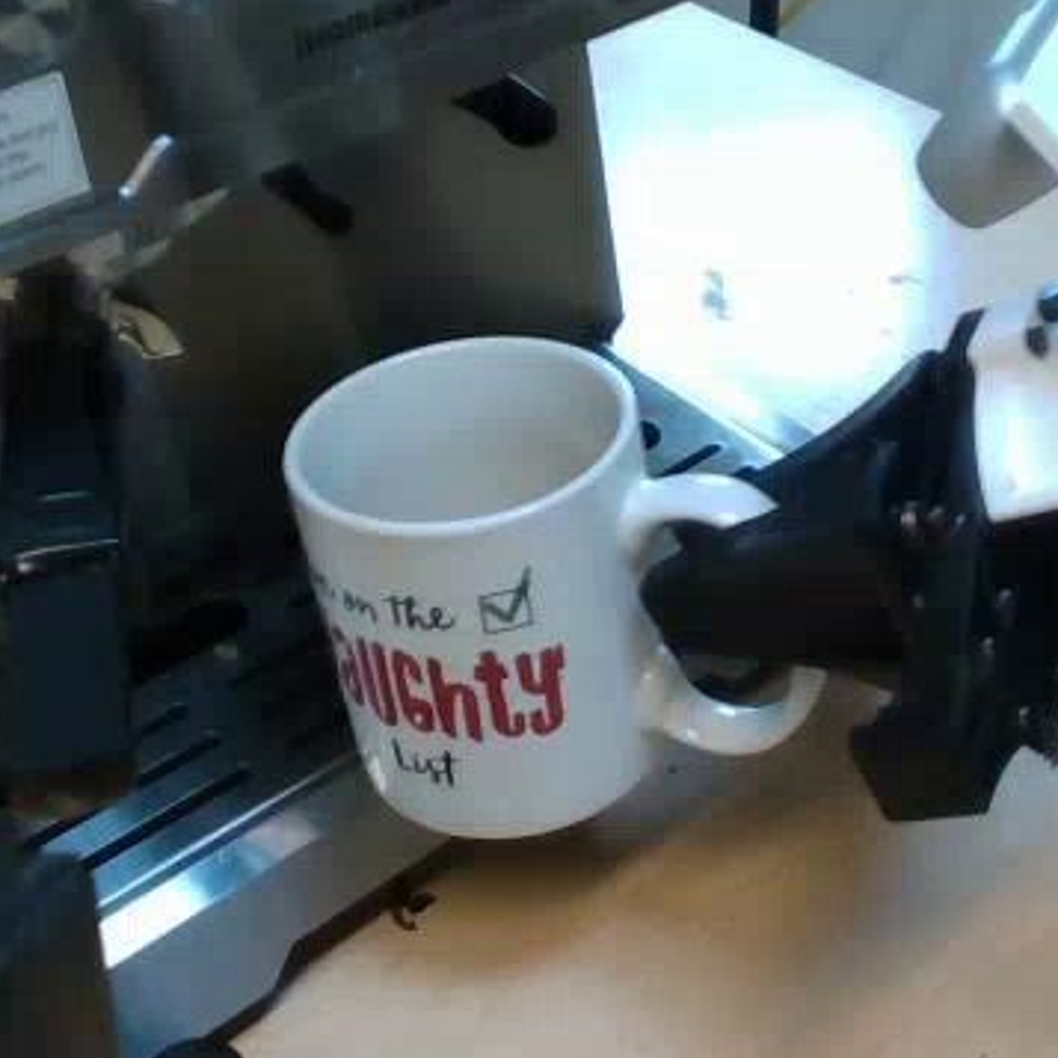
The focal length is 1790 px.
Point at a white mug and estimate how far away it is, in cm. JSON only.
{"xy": [514, 549], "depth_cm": 37.9}
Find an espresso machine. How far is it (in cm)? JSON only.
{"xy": [57, 128], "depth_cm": 33.3}
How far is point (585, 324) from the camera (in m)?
0.624
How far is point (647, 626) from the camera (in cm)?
41.6
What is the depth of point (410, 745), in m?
0.421
